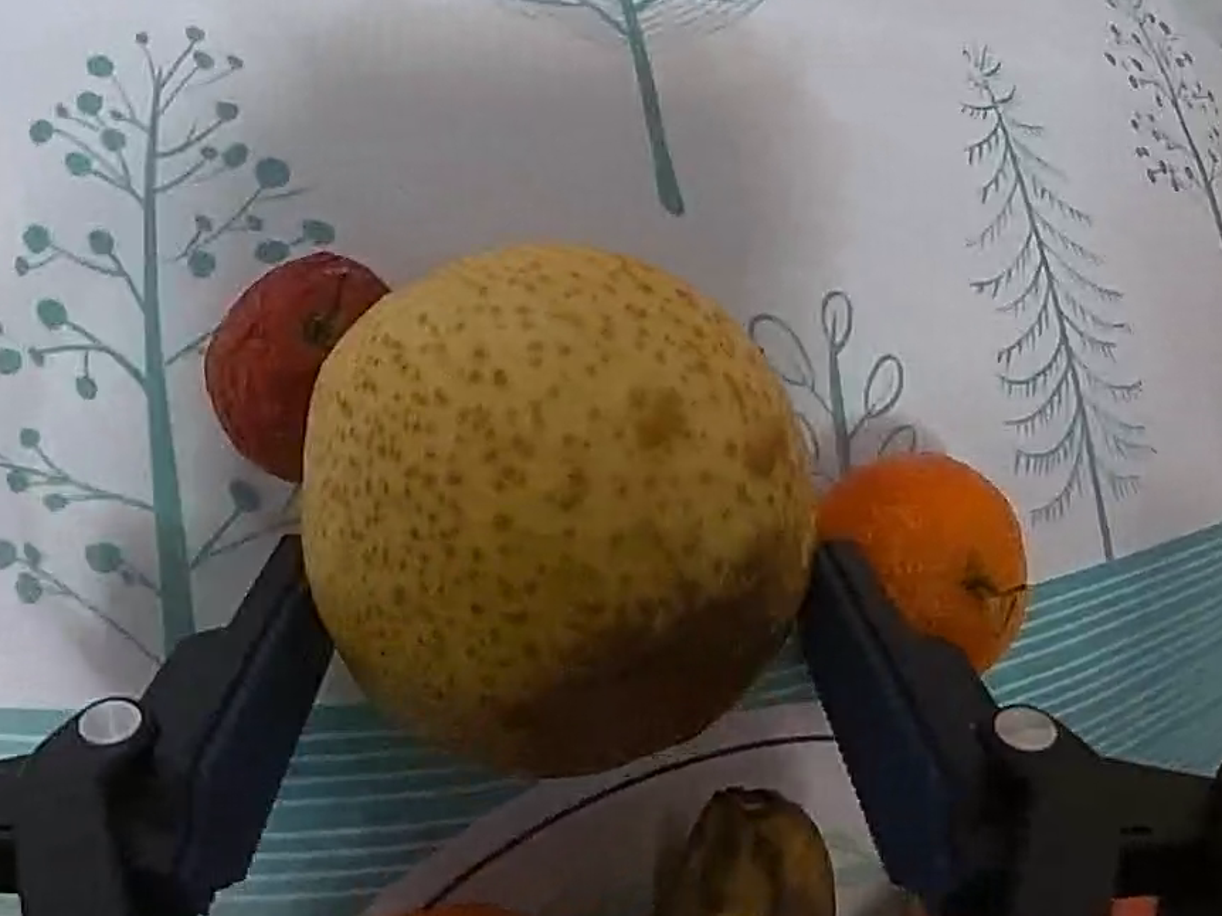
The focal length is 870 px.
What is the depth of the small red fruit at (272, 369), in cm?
12.9
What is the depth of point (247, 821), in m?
0.08
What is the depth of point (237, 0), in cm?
16.2
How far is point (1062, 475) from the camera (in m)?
0.19
